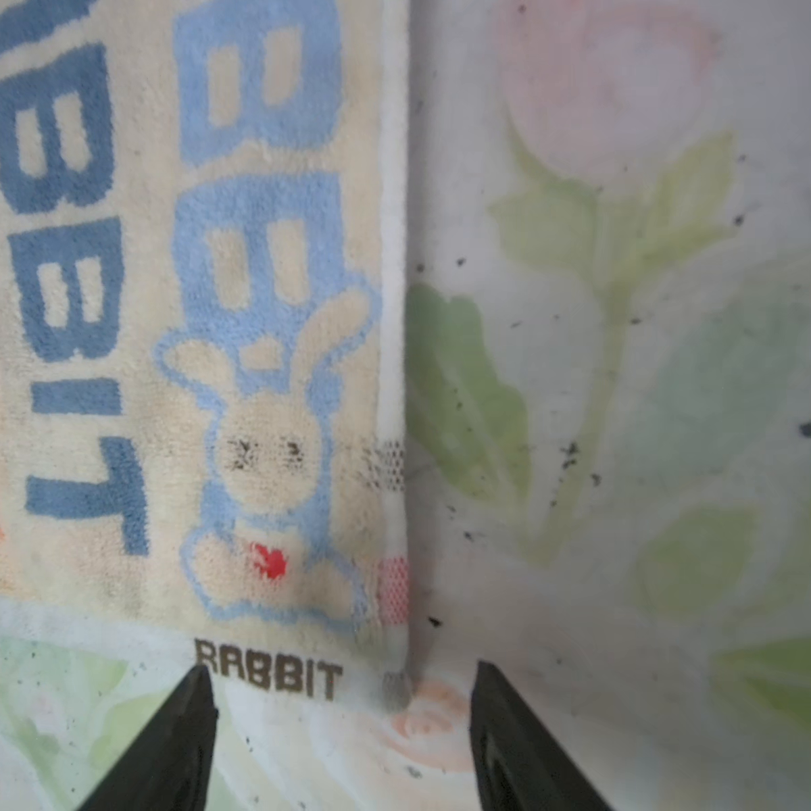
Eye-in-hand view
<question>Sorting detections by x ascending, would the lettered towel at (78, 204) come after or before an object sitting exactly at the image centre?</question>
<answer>before</answer>
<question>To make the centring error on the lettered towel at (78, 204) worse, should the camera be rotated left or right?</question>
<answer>right</answer>
